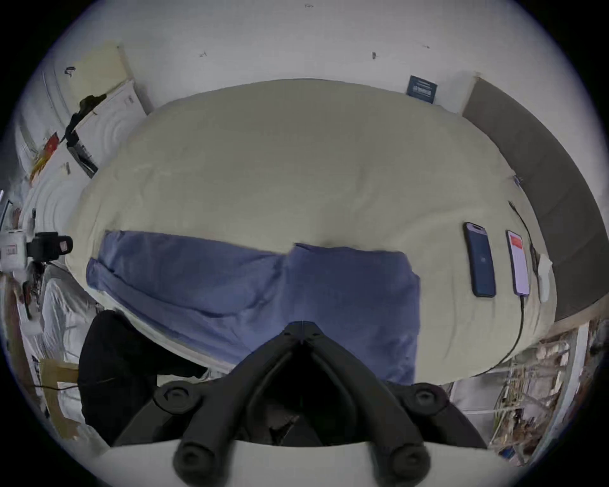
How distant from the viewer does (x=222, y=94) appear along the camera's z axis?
637 mm

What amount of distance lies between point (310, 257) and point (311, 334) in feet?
0.455

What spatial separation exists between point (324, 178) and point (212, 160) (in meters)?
0.261

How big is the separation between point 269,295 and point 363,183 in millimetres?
252

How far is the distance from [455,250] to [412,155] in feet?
0.810

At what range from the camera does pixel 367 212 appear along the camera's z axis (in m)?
0.282

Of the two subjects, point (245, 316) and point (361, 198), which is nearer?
point (245, 316)

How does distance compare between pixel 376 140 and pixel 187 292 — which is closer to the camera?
pixel 187 292

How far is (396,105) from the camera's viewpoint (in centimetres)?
51.2

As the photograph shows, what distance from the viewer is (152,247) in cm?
25.6

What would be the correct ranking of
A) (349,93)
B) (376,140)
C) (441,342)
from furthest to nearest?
(349,93)
(376,140)
(441,342)

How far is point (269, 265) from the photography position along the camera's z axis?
0.752ft

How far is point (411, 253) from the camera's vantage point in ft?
0.818

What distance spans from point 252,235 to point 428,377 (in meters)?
0.341

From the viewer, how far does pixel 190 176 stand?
13.12 inches

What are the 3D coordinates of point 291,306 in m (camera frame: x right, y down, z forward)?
(-0.015, 0.069, 0.191)

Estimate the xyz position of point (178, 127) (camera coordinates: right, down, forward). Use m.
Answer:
(-0.480, -0.443, 0.476)

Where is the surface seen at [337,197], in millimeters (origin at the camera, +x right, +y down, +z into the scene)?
(56, -78, 295)

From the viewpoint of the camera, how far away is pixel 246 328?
7.37 inches

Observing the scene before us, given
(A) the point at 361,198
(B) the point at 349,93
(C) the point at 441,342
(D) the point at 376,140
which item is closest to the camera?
(C) the point at 441,342

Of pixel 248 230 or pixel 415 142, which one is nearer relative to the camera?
pixel 248 230

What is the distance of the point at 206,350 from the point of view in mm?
195

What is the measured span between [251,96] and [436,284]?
0.860 meters
